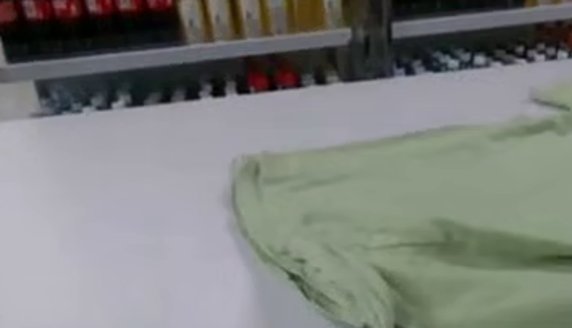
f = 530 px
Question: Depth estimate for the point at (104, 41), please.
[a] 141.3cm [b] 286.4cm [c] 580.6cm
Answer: [a]

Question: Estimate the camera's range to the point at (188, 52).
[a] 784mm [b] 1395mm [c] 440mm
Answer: [b]

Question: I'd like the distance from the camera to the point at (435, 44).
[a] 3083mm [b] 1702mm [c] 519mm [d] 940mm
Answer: [b]

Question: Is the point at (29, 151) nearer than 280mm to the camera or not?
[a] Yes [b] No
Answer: [b]

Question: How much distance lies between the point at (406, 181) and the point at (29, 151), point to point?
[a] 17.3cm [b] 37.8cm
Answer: [b]

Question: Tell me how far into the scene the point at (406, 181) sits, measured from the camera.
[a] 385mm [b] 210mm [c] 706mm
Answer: [a]

